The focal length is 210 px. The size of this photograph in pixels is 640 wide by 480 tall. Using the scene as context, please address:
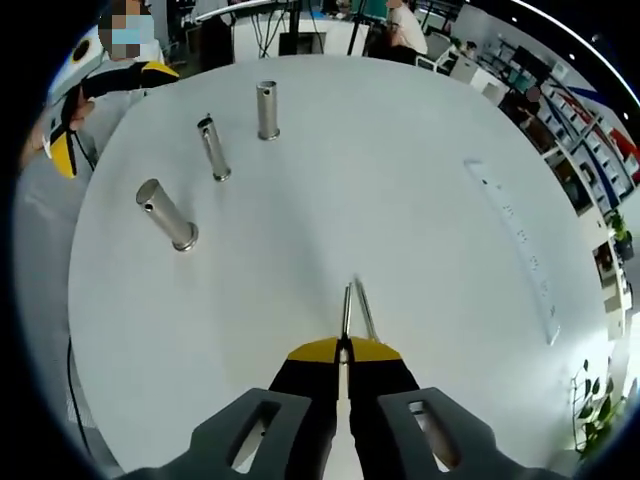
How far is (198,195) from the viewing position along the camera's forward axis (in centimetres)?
16.6

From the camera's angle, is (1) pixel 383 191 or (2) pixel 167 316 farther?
(1) pixel 383 191

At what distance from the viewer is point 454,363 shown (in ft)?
0.445

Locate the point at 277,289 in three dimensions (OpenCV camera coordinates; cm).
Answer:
(-3.9, 3.2, 14.4)

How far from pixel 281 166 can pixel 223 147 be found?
0.258ft

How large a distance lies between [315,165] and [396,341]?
17.2 centimetres

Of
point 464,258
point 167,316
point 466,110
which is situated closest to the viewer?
point 167,316

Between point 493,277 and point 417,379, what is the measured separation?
0.134 m

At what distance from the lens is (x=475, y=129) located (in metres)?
0.322

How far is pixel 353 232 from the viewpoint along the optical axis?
17.2 cm

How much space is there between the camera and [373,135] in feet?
0.767

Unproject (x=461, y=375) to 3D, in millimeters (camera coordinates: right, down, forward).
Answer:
(111, 113, 131)

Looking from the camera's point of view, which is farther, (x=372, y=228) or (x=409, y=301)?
(x=372, y=228)

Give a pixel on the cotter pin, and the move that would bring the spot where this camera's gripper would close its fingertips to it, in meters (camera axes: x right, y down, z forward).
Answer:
[349,306], offset (0.008, -0.018, 0.019)

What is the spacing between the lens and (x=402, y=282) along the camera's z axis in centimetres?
16.0

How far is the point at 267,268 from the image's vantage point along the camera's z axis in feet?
0.490

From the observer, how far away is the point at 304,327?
136 mm

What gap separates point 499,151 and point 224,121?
19.62 inches
